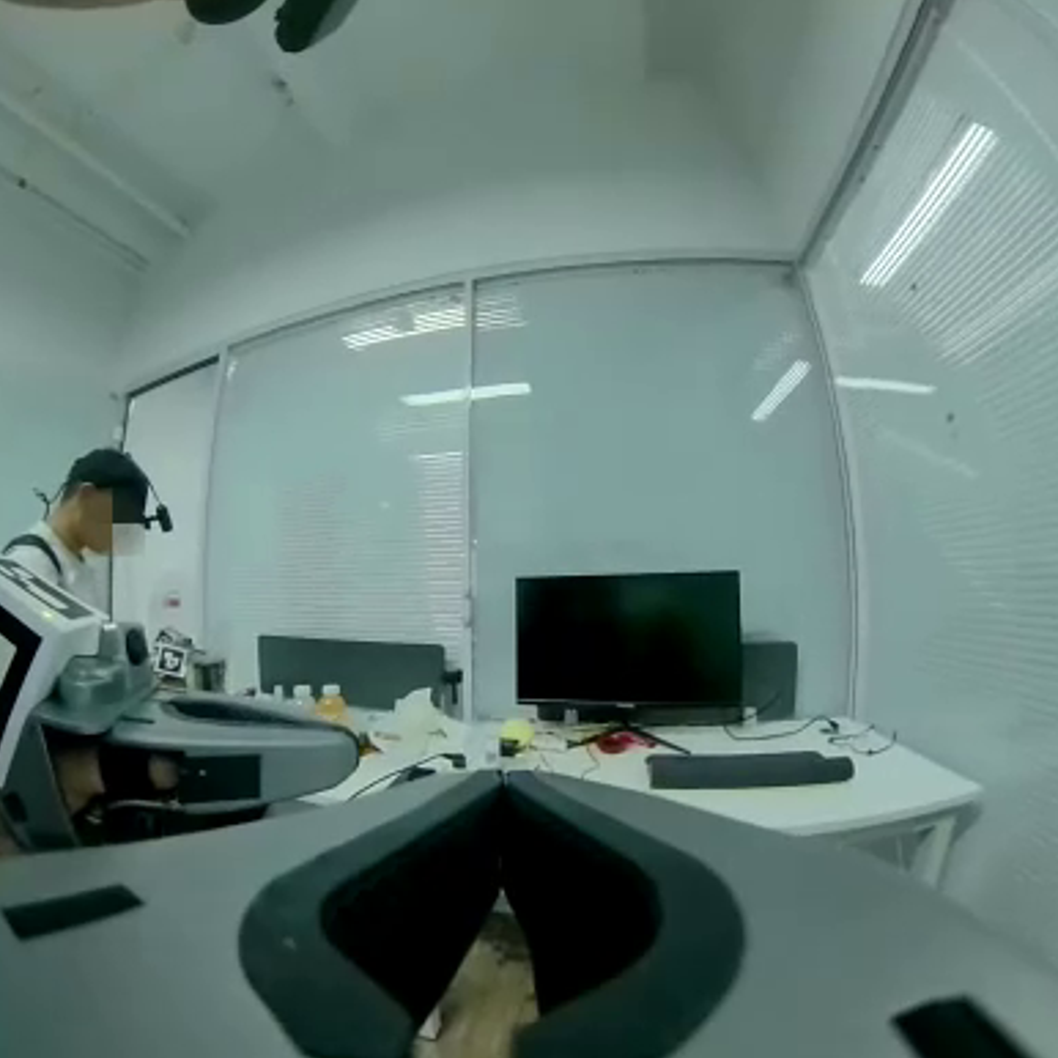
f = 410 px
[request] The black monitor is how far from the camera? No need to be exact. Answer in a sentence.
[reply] That's 112 cm.
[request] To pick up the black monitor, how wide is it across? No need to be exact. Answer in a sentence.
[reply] It measures about 36 cm.
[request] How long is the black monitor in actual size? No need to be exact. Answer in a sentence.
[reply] I'd put the black monitor at 62 cm.
